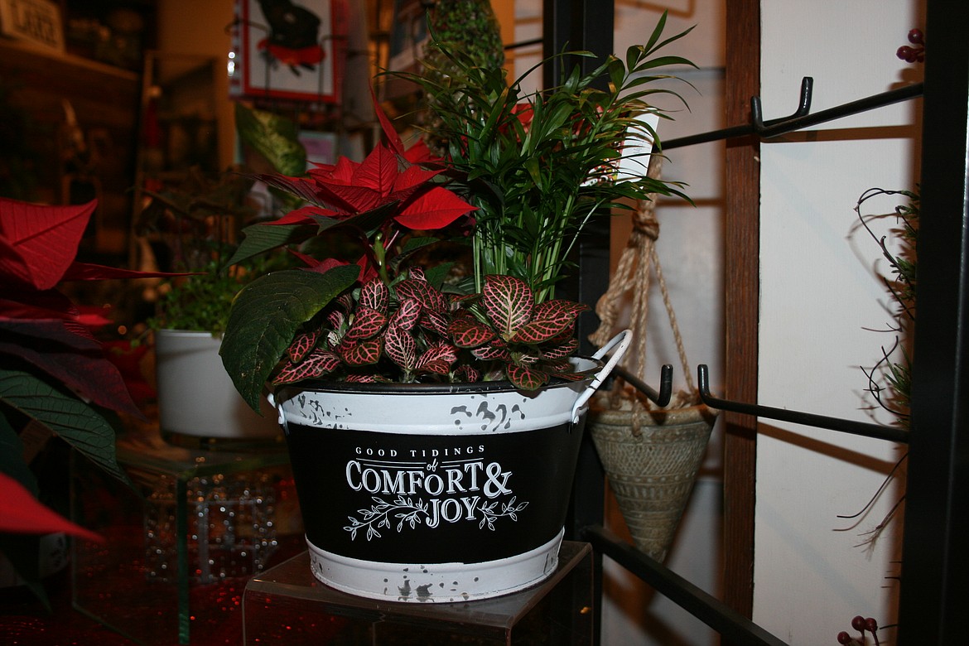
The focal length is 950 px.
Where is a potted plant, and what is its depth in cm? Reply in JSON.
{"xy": [442, 339], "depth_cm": 70.1}
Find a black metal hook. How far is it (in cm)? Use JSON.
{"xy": [797, 115], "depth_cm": 66.4}
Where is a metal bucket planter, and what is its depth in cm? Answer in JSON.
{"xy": [437, 480], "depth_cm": 65.4}
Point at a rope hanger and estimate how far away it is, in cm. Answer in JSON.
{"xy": [639, 289], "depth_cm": 85.6}
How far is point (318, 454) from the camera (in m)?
0.68
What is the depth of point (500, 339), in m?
0.67
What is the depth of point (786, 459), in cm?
78.1
